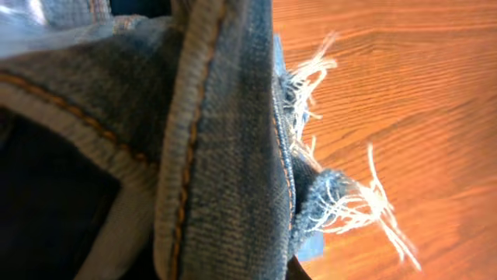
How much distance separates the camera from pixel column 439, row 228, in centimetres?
roughly 34.9 cm
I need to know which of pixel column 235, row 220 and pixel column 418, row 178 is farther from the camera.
pixel column 418, row 178
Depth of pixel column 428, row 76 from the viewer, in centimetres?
roughly 32.0 cm
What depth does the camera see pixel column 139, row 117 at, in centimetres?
roughly 7.5 cm
